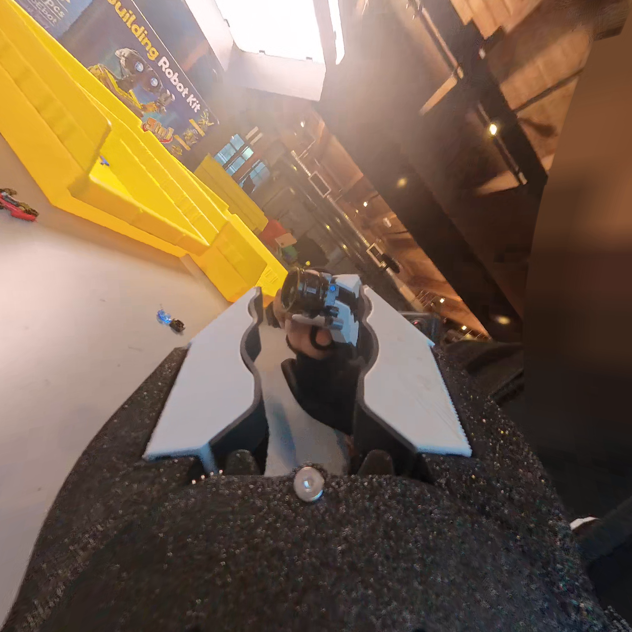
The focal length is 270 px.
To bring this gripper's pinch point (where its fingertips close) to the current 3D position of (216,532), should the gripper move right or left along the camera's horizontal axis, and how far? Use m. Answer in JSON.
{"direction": "left", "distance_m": 0.017}

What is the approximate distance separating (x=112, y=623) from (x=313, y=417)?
0.383 meters

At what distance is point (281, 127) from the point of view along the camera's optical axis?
499.9 centimetres

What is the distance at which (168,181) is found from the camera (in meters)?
0.467

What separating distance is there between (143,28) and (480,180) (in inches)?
158.59

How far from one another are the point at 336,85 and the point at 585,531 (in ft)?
14.420

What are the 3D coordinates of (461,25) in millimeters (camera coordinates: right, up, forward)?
(1214, 2416, 2206)

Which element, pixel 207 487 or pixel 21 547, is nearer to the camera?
pixel 207 487

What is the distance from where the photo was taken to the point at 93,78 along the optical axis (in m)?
0.409

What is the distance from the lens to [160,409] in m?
0.071

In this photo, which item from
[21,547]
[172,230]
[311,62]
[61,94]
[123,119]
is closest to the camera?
[21,547]

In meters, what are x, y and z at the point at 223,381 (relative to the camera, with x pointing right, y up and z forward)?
(-0.028, -0.020, 0.079)

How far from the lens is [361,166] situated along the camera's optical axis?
3.826m

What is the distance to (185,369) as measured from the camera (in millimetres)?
83

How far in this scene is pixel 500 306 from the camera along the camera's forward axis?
4313 millimetres

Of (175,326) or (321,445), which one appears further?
(321,445)

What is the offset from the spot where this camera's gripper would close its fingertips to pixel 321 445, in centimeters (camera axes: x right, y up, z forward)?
(0.7, -18.8, 20.4)

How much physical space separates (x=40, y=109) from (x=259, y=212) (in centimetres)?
75.8

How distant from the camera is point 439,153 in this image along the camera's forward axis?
3.488 m

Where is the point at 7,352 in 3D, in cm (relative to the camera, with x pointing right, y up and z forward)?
(-16.4, -2.0, 14.1)

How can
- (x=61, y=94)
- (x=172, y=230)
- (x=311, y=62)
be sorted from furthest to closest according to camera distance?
1. (x=311, y=62)
2. (x=172, y=230)
3. (x=61, y=94)

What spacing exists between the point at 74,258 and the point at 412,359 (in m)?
0.298

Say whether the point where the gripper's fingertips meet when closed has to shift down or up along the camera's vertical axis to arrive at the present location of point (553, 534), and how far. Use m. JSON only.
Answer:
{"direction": "down", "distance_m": 0.055}

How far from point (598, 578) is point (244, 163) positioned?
18.378 feet

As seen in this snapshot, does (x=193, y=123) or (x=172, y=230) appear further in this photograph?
(x=193, y=123)

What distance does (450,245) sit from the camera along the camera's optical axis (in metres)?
4.099

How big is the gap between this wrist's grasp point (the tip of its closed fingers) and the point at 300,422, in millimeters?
260
